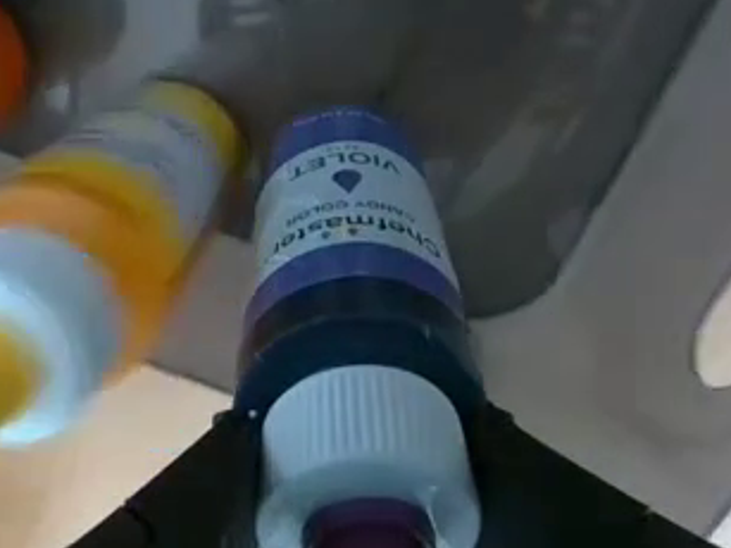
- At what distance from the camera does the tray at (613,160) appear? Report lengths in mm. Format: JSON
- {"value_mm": 188}
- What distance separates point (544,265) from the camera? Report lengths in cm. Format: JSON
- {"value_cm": 19.8}
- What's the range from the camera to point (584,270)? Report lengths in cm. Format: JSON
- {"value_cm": 19.9}
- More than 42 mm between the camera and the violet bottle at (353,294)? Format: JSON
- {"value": true}
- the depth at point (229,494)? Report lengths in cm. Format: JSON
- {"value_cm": 7.5}
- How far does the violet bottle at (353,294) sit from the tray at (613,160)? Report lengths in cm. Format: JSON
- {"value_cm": 10.6}
